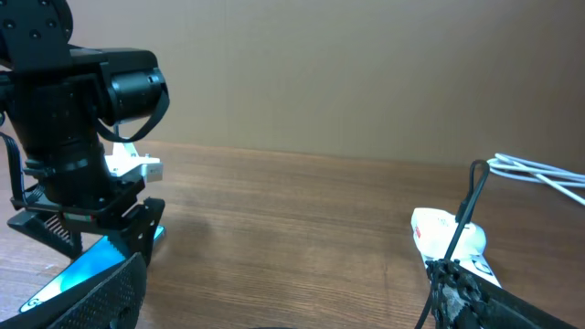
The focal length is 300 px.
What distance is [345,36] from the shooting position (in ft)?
1.773

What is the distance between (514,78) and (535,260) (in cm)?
33.9

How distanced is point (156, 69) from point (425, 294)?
369 millimetres

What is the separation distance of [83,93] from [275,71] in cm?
38.3

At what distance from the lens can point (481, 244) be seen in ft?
1.060

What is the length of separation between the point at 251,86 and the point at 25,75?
1.367 feet

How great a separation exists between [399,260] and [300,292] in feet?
0.438

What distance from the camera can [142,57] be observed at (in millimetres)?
288

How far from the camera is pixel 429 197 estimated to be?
497mm

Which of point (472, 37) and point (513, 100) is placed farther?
point (513, 100)

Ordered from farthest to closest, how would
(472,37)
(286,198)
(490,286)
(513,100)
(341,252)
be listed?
(513,100), (472,37), (286,198), (341,252), (490,286)

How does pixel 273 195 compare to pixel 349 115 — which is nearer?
pixel 273 195

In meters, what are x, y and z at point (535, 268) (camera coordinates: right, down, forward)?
(0.299, 0.127, 0.358)

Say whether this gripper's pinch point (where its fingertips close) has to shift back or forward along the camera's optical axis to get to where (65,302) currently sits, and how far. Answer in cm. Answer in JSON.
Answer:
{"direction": "back", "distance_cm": 3.1}

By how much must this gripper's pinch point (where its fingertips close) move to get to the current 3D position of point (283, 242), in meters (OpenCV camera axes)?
(-0.007, 0.067, 0.289)

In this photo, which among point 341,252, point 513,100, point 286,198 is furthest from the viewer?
point 513,100

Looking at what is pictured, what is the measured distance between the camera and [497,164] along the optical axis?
0.591 m

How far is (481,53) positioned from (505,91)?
0.090 meters

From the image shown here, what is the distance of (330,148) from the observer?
2.098ft

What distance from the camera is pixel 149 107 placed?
292 millimetres

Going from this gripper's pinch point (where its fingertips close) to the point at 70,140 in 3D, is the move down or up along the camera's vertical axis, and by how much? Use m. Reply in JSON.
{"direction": "up", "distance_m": 0.055}

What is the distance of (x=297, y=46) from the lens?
21.96 inches

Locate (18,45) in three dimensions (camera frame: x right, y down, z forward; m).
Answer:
(-0.188, -0.082, 0.204)

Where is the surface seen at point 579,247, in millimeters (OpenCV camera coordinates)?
(389, 112, 396)

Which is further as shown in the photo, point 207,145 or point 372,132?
point 207,145

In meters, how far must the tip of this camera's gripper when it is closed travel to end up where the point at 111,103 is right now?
0.246

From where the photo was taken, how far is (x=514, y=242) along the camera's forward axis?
0.399 metres
